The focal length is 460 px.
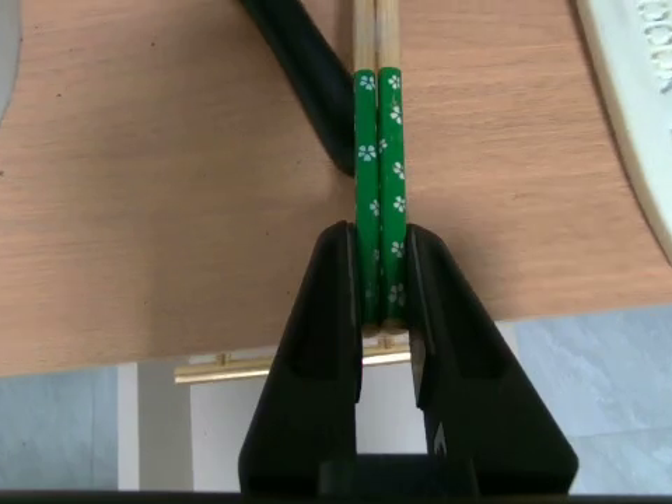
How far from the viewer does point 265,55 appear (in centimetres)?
18.4

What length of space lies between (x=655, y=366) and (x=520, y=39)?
0.845 metres

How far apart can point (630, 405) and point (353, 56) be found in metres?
0.885

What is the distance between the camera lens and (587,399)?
80.3 centimetres

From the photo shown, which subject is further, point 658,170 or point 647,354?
point 647,354

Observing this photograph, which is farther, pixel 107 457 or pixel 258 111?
pixel 107 457

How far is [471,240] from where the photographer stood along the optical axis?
162 mm

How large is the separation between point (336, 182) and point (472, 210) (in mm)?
51

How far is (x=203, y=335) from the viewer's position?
159 millimetres

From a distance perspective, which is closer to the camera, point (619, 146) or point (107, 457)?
point (619, 146)

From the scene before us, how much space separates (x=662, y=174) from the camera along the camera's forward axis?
0.161 metres

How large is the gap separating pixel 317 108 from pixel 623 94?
115 mm

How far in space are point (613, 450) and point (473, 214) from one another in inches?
33.45

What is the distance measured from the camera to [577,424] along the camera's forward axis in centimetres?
80.0

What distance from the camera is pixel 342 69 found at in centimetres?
16.2

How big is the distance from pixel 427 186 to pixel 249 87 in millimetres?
81

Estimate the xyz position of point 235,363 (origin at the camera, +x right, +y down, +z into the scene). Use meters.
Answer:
(-0.035, 0.039, 0.160)

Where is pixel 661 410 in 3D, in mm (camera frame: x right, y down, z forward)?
(580, 283, 796)

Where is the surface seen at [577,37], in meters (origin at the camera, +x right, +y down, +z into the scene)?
(0.099, -0.089, 0.185)

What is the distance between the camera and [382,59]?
0.153m

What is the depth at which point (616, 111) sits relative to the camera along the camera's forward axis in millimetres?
170
